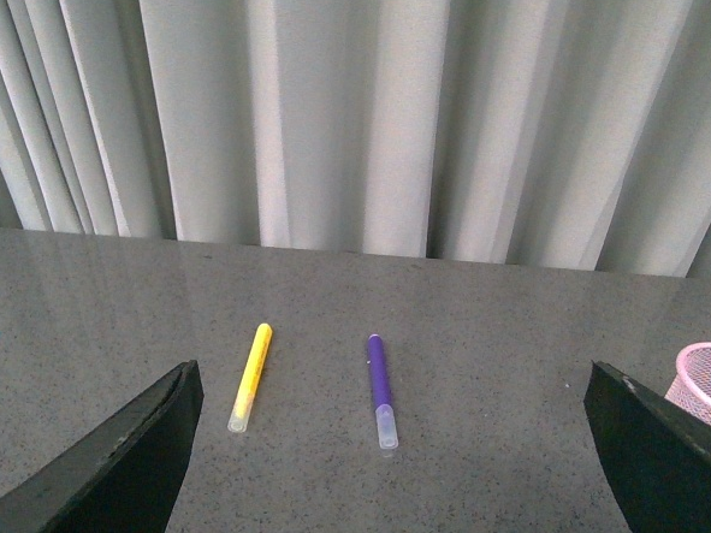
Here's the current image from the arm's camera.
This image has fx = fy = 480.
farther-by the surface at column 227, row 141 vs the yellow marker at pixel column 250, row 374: 0.199 m.
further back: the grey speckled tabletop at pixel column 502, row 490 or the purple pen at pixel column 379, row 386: The purple pen.
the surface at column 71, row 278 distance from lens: 0.581 m.
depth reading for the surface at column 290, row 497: 0.342 m.
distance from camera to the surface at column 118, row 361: 0.458 m.
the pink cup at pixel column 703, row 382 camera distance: 0.369 m.
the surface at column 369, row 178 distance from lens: 0.642 m.
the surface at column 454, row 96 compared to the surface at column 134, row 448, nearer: The surface at column 134, row 448.
